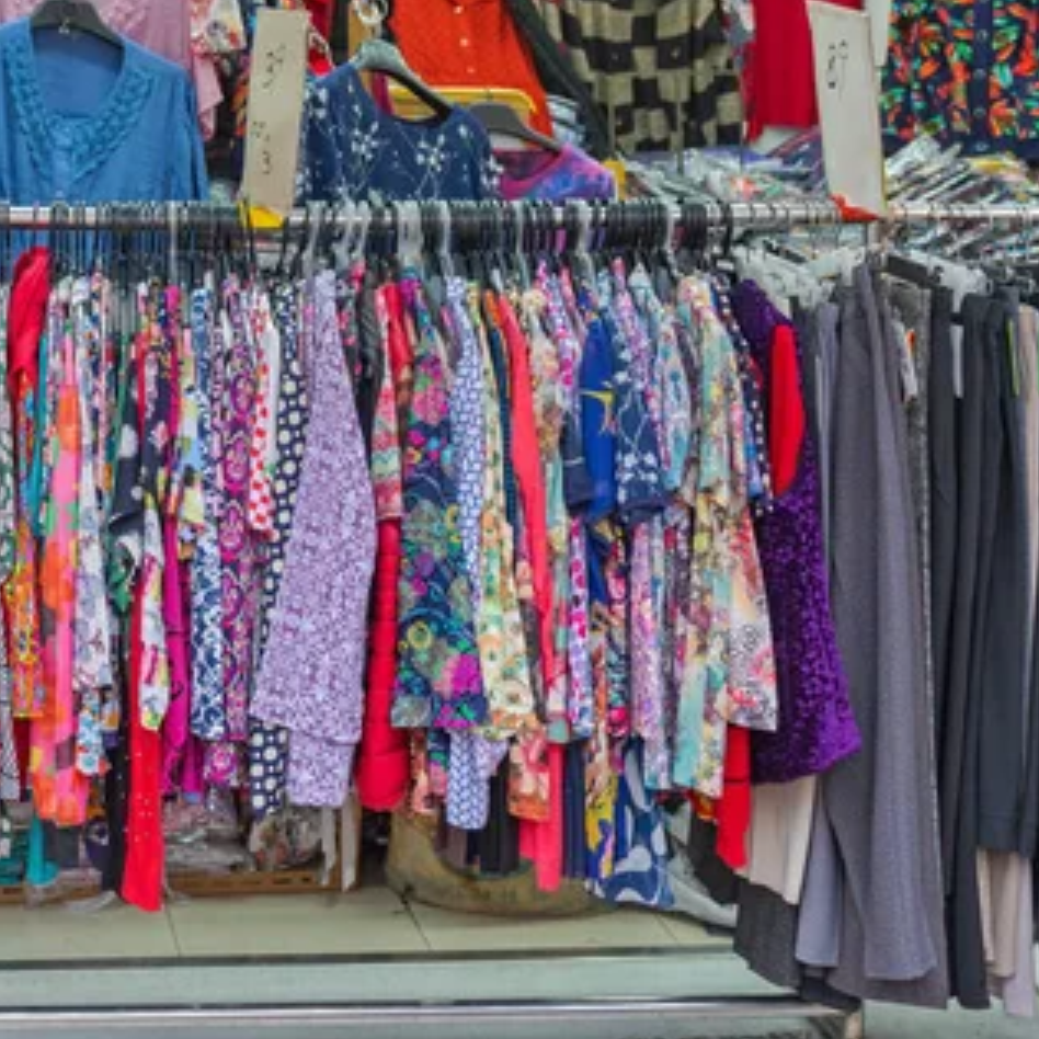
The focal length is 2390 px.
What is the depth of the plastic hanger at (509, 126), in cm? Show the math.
Endpoints: (478, 101), (550, 154)
True size: about 17.4 cm
Size in pixels = sqrt((550 - 478)^2 + (154 - 101)^2) = 89 px
Distance = focal length * true size / size in pixels = 2390 * 17.4 / 89 = 467.3 cm
